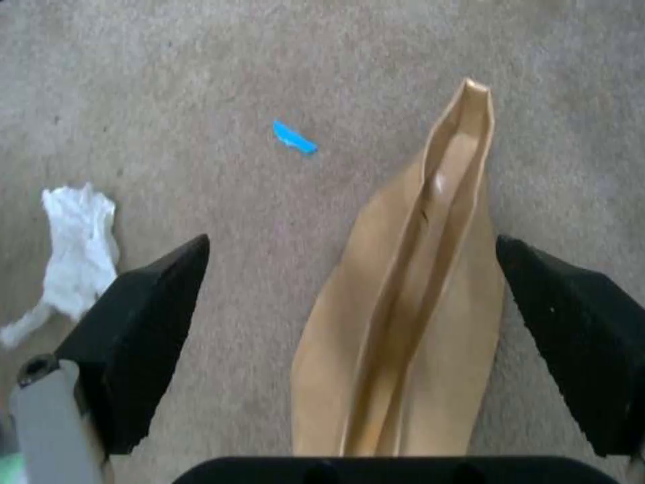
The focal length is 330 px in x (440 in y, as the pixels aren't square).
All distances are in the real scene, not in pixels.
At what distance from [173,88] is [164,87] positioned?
0.034ft

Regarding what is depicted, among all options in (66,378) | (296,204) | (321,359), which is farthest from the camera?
(296,204)

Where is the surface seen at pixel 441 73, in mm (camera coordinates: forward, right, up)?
(263, 94, 100)

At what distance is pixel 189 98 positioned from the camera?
29.4 centimetres

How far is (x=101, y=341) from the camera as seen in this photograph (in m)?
0.072

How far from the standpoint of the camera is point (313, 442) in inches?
7.68

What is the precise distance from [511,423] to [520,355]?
32mm

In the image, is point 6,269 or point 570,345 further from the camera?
point 6,269

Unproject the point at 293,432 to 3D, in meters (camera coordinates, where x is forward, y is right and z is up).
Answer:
(0.205, -0.020, -0.092)

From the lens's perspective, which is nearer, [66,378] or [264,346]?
[66,378]

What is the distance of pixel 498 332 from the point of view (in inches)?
7.93

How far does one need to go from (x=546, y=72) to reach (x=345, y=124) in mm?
157

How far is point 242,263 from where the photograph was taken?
0.804 feet

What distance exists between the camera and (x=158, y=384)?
3.42 inches

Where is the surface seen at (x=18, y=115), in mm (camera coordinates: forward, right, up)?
(321, -304, 91)

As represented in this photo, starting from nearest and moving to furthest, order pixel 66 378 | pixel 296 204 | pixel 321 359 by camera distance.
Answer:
pixel 66 378 → pixel 321 359 → pixel 296 204

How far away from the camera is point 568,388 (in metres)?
0.085

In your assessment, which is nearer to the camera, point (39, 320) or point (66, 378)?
point (66, 378)

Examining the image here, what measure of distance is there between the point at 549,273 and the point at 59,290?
12.49 inches

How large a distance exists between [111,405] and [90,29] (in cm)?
38.5

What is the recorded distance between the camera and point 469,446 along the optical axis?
7.77 inches

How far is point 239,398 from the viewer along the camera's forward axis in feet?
0.725

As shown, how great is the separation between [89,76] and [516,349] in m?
0.411
